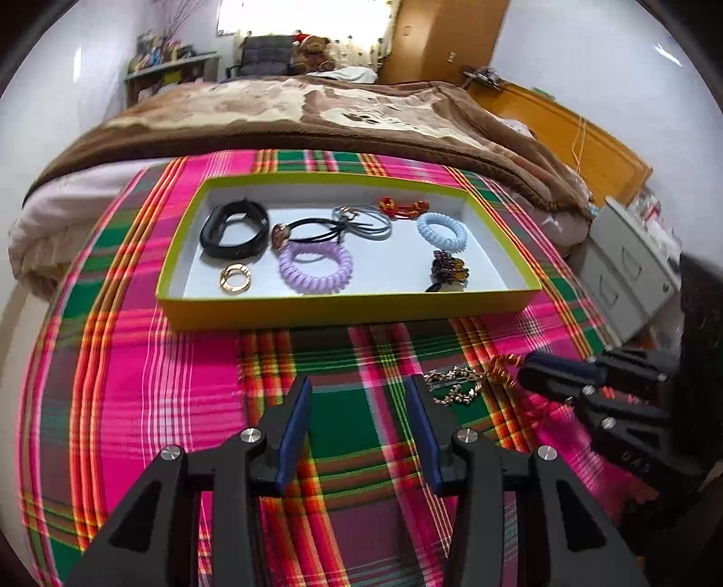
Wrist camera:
viewer distance to the spot at [473, 325] (centimeters) ... 20.1
additional distance the spot at [382, 281] beyond the spot at [312, 408] (centimeters) ... 6.5
the spot at [357, 528] observed depth (centimeters) ... 10.6
distance from camera to the spot at [383, 172] (centimeters) ... 33.3
measured depth of the spot at [270, 415] (centimeters) ... 8.9
the spot at [269, 194] observed depth (centimeters) ... 23.8
